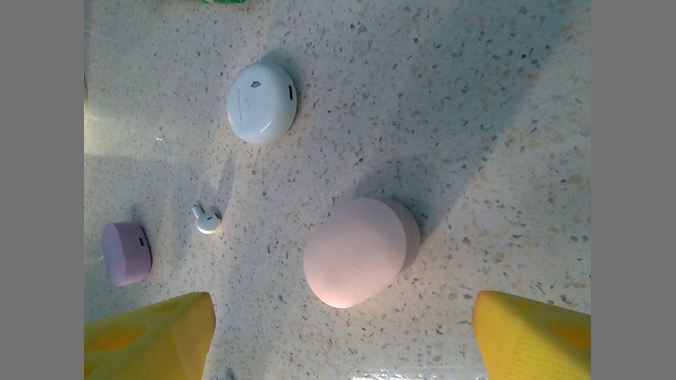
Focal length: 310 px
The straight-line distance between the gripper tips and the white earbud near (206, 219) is 16.6 cm.
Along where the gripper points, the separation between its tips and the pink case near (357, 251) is 4.3 cm.
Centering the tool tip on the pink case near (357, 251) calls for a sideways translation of 0.7 cm to the right.
